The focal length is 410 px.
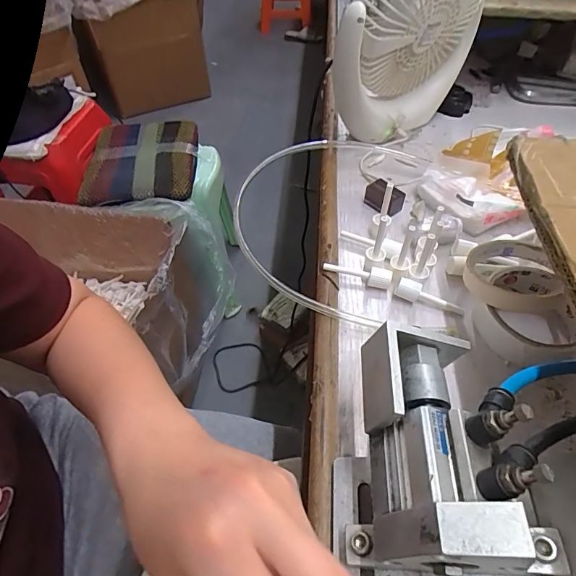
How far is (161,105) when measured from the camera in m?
1.863

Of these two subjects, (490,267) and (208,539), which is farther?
(490,267)

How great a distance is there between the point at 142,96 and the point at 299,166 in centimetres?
85.4

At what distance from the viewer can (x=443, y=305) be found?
0.375 m

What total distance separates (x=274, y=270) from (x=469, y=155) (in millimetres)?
1110

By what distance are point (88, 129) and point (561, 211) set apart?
1.233 meters

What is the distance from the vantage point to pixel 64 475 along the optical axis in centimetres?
37.6

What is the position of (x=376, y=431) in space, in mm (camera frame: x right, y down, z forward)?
(52, 85, 242)

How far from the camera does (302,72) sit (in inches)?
97.92

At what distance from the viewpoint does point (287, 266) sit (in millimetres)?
1515

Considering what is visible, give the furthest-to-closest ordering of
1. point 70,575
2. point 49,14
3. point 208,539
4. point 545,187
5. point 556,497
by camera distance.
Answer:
point 49,14, point 70,575, point 545,187, point 556,497, point 208,539

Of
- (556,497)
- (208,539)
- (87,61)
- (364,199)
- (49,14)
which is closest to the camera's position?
(208,539)

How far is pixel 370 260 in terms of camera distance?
0.392 metres

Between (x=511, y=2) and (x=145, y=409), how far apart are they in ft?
2.076

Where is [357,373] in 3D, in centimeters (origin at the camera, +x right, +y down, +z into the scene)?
(5.7, 7.0, 33.5)

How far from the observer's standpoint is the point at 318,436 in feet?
0.976

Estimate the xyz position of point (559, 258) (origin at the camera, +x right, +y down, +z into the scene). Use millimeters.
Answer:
(155, -17, 233)

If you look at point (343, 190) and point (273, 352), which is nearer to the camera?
point (343, 190)

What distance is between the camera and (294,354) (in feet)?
3.630

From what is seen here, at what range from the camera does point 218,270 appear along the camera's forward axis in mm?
908

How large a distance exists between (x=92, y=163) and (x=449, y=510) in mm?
1028

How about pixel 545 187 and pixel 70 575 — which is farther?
pixel 70 575

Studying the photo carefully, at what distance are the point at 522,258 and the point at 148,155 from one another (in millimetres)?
857
